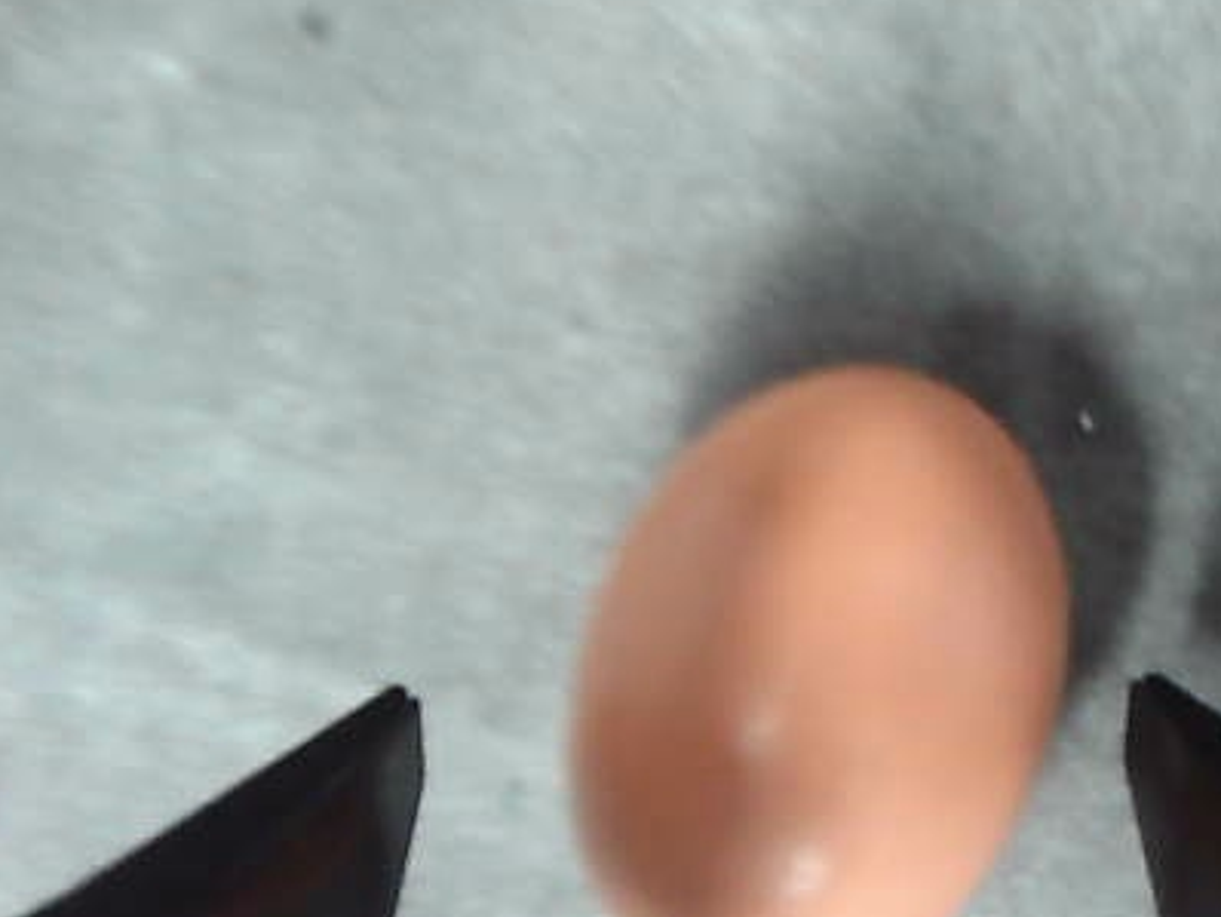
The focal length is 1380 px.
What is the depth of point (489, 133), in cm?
16.3
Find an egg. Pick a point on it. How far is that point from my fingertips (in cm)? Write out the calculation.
Where the fingertips would meet: pixel (784, 726), depth ≈ 12.3 cm
Egg: pixel (826, 657), depth ≈ 11.2 cm
Ahead = object depth - fingertip depth = 11.2 - 12.3 = -1.1 cm
Right of the fingertips ≈ 0.3 cm
Down from the fingertips ≈ -0.8 cm
Total distance = √(ahead² + right² + down²) = √((-1.1)² + 0.3² + (-0.8)²) = 1.4 cm
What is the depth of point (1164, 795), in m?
0.11
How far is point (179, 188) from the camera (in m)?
0.17
